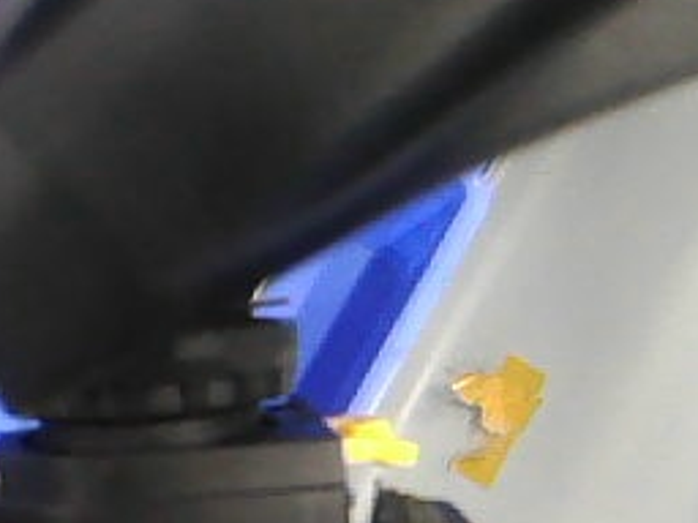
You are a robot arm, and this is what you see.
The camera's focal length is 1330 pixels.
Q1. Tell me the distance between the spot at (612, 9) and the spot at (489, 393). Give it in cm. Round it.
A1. Around 120 centimeters, point to point.

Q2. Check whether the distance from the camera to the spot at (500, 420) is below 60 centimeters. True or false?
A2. False

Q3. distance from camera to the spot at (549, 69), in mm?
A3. Around 95 millimeters.

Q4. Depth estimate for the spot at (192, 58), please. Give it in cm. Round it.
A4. The camera is 9 centimeters from the spot at (192, 58).

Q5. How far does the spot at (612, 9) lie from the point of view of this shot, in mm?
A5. Close to 94 millimeters.

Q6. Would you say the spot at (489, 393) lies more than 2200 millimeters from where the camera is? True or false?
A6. False

